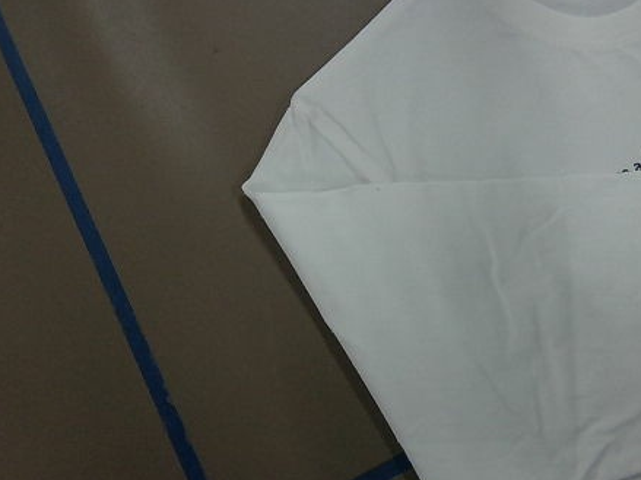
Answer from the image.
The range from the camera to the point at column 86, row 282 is 41.1 cm.
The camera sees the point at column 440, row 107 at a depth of 44.8 cm.
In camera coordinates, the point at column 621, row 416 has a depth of 40.6 cm.
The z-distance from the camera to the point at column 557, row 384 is 40.9 cm.
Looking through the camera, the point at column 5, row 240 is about 41.4 cm away.
